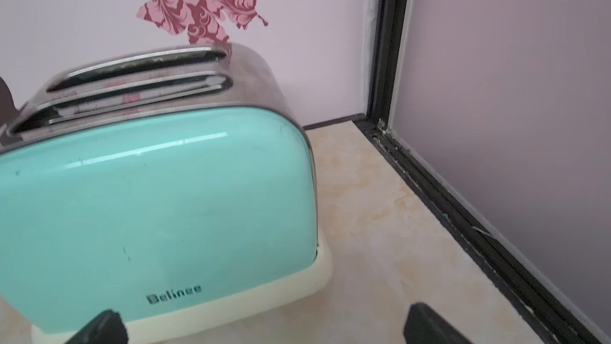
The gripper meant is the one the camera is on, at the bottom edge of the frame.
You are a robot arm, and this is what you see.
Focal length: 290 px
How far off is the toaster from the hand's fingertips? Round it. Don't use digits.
five inches

